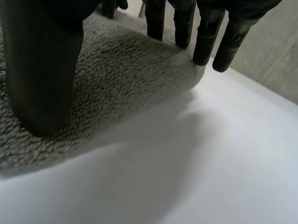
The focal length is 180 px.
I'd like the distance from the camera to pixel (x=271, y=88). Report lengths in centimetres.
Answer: 50.7
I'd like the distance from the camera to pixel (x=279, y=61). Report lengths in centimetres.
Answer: 48.7
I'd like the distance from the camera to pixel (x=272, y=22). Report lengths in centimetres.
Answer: 48.6
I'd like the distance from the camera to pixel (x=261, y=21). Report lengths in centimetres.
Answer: 50.2
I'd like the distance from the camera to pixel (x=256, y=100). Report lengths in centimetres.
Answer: 40.8
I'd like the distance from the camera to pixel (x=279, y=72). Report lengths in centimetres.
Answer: 49.1
